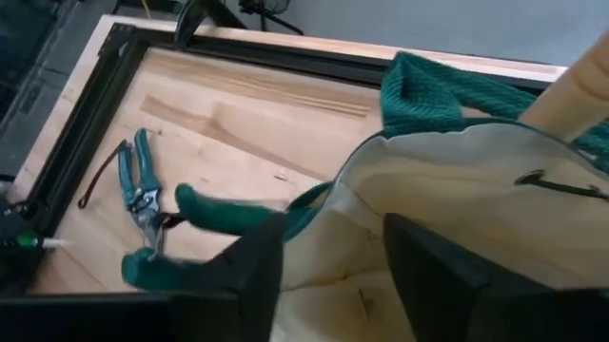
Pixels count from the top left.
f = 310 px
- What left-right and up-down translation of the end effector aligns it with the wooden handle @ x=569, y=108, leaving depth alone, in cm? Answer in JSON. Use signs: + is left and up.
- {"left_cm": -6.7, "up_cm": 4.1}
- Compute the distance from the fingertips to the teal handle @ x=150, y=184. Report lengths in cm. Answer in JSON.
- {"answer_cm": 32.4}
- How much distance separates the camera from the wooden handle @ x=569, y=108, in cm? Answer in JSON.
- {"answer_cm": 9.1}
